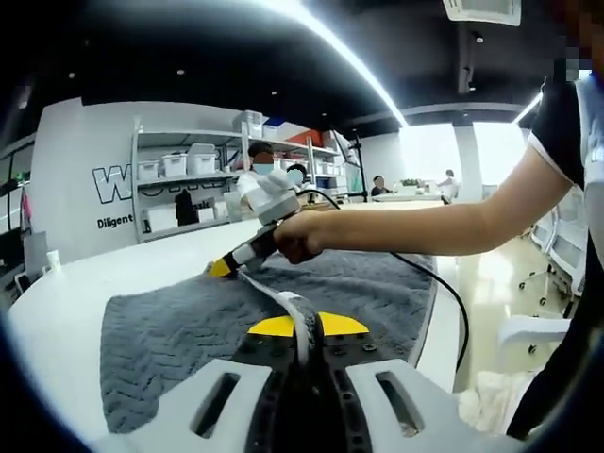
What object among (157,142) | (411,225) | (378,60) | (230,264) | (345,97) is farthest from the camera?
(345,97)

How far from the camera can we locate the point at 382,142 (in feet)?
16.260

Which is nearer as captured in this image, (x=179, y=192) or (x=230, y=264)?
(x=230, y=264)

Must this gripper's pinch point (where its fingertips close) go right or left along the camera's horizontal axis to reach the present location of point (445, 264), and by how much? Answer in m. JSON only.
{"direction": "right", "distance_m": 0.248}

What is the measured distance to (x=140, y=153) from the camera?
5.870ft

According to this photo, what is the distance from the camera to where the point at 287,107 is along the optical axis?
336.7cm

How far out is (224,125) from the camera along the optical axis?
278.4cm

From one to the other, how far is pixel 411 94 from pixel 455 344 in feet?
16.143

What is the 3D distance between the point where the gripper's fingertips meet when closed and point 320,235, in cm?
17.4

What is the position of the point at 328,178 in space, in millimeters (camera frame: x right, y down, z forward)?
(475, -980, 4130)

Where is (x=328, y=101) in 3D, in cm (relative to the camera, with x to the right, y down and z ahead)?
(44.0, -240.5, 336.3)

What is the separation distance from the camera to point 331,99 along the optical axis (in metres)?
3.315

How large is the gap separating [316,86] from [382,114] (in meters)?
2.246

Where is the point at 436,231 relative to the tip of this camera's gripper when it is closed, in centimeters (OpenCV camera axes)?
(17.8, -4.2, 10.6)

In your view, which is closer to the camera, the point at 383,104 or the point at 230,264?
the point at 230,264

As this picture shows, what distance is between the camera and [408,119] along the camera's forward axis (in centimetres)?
431.3

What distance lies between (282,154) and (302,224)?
359.2 cm

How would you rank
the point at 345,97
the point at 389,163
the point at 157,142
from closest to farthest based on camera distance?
1. the point at 157,142
2. the point at 345,97
3. the point at 389,163

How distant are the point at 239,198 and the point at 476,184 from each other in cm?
526.3

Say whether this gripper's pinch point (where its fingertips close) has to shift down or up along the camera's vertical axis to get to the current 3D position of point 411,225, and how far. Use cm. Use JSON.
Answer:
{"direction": "up", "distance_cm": 5.1}

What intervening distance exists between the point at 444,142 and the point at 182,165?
218.53 inches

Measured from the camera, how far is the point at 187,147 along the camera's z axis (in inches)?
90.86

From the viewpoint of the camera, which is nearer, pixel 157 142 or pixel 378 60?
pixel 157 142

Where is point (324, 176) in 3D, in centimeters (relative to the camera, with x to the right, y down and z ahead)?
(35.1, -96.8, 384.7)

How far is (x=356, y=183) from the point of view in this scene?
2.029 m

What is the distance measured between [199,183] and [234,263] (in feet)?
8.854

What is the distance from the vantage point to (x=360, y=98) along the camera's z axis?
3349mm
